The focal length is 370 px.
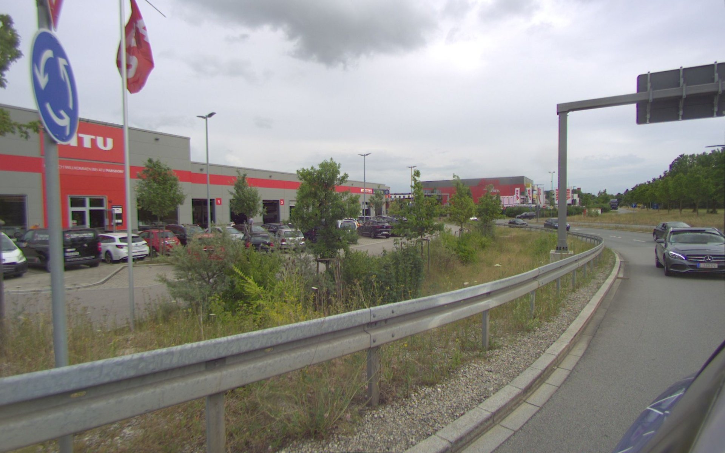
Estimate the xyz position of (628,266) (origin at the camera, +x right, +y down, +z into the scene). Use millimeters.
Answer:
(9873, 1554, 13653)

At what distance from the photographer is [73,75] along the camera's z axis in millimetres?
2317

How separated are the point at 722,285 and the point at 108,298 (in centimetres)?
1707

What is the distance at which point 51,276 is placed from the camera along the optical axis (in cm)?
1525

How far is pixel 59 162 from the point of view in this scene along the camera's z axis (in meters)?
26.4

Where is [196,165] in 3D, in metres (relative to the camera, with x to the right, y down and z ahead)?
(-16.01, -5.42, 37.26)

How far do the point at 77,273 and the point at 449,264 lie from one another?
1968 cm

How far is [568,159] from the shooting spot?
17312mm

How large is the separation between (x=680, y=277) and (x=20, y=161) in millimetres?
34672

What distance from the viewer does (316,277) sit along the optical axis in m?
12.7

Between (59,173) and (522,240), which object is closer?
(59,173)

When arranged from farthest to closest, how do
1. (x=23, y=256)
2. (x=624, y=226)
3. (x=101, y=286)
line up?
(x=624, y=226) → (x=23, y=256) → (x=101, y=286)

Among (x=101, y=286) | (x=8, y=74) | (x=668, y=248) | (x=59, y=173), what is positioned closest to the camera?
(x=8, y=74)

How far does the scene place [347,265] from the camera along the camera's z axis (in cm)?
1448

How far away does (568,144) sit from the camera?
17.3 m

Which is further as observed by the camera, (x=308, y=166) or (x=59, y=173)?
(x=59, y=173)

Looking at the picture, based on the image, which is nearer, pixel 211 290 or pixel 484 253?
pixel 211 290

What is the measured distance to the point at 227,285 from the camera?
8785 mm

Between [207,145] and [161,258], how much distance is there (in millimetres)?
15162

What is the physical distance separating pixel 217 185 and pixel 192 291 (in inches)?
1315

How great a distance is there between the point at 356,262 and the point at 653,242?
24.9m

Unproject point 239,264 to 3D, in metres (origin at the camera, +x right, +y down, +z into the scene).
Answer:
(-2.82, 0.97, 8.99)

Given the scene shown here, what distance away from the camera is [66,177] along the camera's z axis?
26832 millimetres
